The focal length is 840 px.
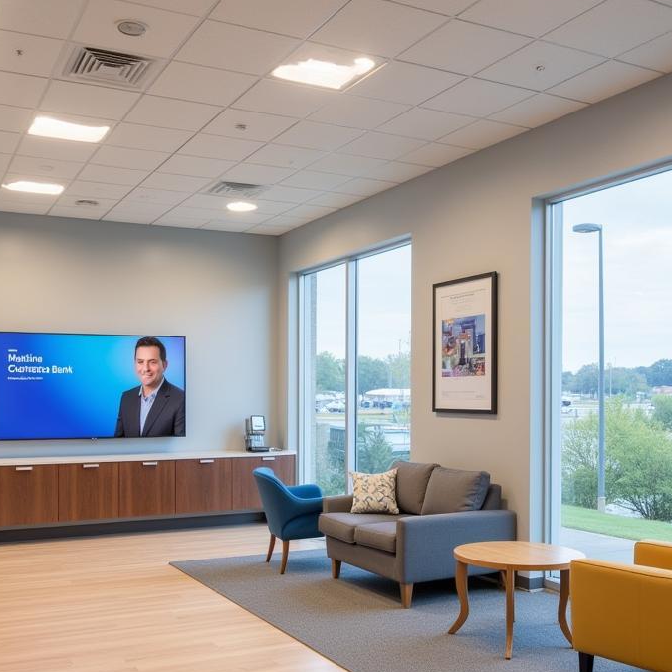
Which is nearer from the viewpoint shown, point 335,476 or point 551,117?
point 551,117

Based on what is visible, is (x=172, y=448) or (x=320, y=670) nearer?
(x=320, y=670)

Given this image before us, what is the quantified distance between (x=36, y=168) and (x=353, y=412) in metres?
3.65

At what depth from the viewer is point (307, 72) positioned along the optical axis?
481 centimetres

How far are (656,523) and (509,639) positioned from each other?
4.39 ft

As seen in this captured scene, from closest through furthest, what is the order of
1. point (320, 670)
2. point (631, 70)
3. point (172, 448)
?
point (320, 670)
point (631, 70)
point (172, 448)

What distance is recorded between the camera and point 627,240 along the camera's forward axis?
538 cm

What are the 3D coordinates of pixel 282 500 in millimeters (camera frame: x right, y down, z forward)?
(-401, 1227, 6228)

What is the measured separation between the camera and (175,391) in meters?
8.86

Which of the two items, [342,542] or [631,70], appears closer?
[631,70]

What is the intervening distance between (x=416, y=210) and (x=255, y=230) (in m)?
2.66

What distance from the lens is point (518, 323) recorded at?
5907 mm

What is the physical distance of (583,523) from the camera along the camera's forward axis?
5.52 metres

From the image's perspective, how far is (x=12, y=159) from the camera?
645 centimetres

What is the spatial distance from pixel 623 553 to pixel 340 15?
11.7 ft

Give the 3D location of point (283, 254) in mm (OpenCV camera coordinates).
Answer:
(-584, -895, 9445)

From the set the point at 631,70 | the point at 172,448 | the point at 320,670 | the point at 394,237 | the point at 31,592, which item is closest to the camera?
the point at 320,670

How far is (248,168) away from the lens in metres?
6.75

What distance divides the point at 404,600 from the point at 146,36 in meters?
3.57

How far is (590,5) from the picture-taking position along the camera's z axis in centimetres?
398

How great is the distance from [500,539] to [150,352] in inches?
176

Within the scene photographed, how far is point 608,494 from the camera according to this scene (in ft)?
17.5

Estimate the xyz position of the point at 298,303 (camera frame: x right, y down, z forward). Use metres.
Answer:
(-0.42, -0.35, 9.37)
